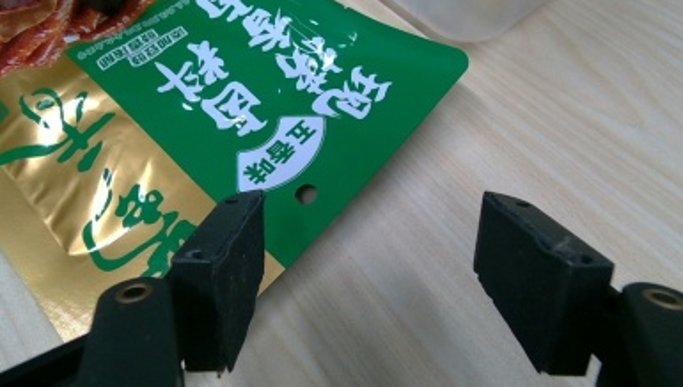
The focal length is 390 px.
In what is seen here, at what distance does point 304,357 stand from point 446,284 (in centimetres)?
5.1

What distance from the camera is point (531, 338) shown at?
79 mm

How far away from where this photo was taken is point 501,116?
16.0 centimetres

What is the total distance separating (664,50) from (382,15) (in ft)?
0.44

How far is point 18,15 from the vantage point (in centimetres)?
15.8

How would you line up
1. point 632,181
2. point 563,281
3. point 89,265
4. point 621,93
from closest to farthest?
point 563,281 < point 89,265 < point 632,181 < point 621,93

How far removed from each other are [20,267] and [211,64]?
0.10 metres

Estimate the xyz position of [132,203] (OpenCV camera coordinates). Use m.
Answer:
(-0.072, 0.003, 0.131)

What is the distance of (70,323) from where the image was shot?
11.7cm

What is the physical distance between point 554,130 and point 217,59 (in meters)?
0.14

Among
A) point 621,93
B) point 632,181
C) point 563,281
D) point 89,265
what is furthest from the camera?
point 621,93

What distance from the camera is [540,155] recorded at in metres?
0.15

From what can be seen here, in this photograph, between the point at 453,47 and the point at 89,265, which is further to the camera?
the point at 453,47

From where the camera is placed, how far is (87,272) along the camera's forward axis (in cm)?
12.3

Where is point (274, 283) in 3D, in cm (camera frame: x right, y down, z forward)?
(-2.2, 2.9, 12.6)

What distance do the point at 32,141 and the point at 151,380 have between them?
137 mm

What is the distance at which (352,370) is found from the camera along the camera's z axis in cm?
11.5

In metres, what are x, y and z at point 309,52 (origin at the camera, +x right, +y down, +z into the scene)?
(-0.013, -0.059, 0.159)

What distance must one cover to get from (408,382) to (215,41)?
147mm

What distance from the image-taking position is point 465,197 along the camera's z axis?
0.14 m

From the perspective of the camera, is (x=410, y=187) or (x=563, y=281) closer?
(x=563, y=281)

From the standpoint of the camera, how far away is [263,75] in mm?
154
